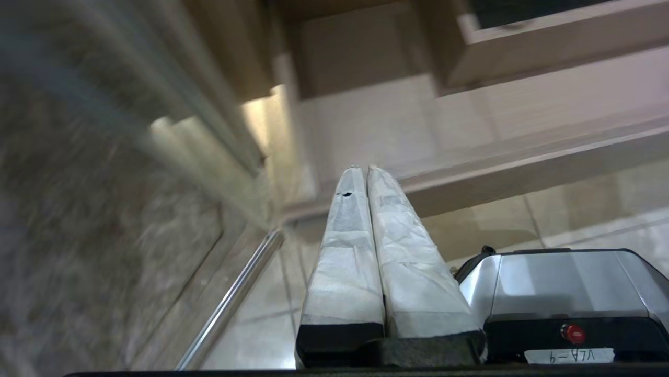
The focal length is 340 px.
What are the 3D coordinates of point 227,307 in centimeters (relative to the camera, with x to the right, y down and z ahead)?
(-21.7, 23.3, 69.6)

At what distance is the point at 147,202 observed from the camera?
0.75 metres

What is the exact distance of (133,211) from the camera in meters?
0.74

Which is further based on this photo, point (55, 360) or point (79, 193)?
point (79, 193)

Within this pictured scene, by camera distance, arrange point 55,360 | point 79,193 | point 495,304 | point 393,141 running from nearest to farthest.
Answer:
point 495,304, point 393,141, point 55,360, point 79,193

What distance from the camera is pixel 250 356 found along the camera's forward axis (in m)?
0.68

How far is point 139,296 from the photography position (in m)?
0.70

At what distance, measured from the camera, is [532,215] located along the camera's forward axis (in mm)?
760

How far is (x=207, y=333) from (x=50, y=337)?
0.977ft

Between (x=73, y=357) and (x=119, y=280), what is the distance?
6.23 inches

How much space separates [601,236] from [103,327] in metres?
1.06

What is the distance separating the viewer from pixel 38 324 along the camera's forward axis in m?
0.68

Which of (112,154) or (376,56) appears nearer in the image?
(376,56)

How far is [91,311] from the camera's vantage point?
69.1 cm

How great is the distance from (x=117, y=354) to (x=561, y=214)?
3.182 feet

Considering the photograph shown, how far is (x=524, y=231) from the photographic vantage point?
2.466 ft

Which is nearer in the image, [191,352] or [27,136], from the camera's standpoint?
[191,352]

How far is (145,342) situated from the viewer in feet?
2.21

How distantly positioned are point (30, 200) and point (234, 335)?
1.784 feet

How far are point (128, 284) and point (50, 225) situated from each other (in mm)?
225

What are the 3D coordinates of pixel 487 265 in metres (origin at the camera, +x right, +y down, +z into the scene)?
(0.222, 0.105, 0.494)

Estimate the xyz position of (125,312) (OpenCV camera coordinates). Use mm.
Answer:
(-418, 240, 688)

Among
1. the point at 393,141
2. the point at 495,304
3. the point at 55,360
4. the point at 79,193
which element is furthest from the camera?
the point at 79,193
